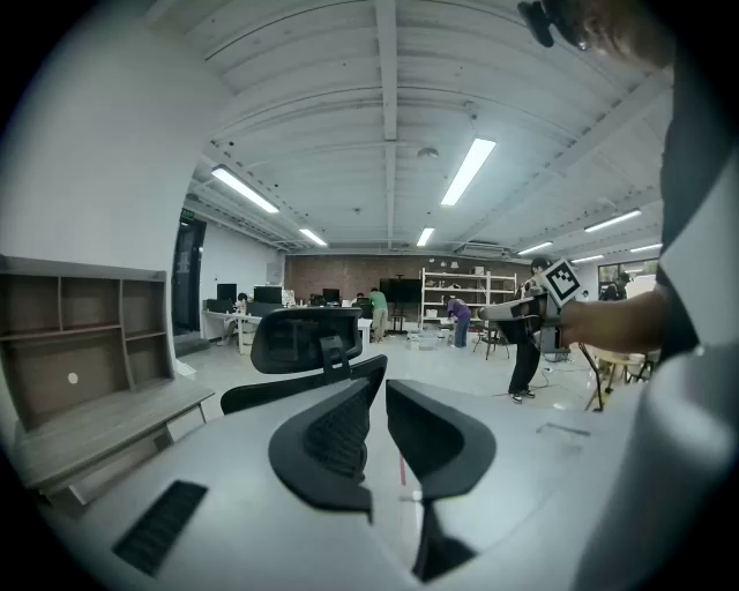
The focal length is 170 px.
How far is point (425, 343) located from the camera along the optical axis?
3961mm

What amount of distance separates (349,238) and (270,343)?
4674mm

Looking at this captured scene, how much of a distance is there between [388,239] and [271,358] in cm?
446.7

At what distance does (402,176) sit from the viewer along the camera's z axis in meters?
2.221

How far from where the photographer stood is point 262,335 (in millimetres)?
415

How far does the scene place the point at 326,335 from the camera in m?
0.484

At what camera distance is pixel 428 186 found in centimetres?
240.4

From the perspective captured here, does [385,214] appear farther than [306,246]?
No

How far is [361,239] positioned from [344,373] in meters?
4.649

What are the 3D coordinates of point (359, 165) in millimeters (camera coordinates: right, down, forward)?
(-153, -1752, 2041)

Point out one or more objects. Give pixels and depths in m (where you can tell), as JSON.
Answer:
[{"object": "desk", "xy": [104, 416]}, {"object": "chair", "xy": [306, 341], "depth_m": 0.452}]

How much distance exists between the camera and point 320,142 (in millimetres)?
1584

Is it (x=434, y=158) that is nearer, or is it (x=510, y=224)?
(x=434, y=158)

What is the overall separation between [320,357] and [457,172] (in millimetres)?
2073

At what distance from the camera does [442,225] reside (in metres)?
3.798

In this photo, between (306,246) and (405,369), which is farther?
(306,246)

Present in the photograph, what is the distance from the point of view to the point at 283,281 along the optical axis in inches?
200.76

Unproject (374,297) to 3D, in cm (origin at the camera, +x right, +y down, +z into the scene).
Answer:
(9.3, 5.5, 439.0)
